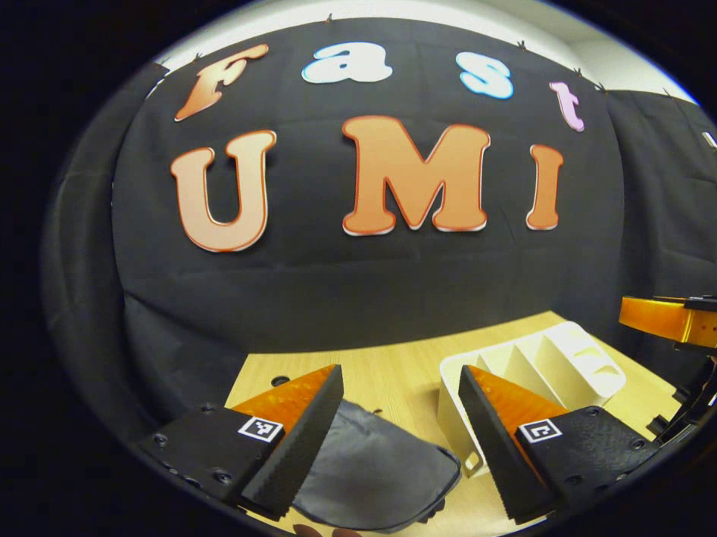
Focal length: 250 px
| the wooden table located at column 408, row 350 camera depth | 0.679 metres |
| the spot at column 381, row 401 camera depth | 0.489 metres |
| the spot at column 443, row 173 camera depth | 0.526 metres |
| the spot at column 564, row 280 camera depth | 0.709 metres |
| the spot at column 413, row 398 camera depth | 0.485 metres |
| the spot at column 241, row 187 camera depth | 0.506 metres |
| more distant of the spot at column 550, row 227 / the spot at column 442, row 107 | The spot at column 550, row 227 |
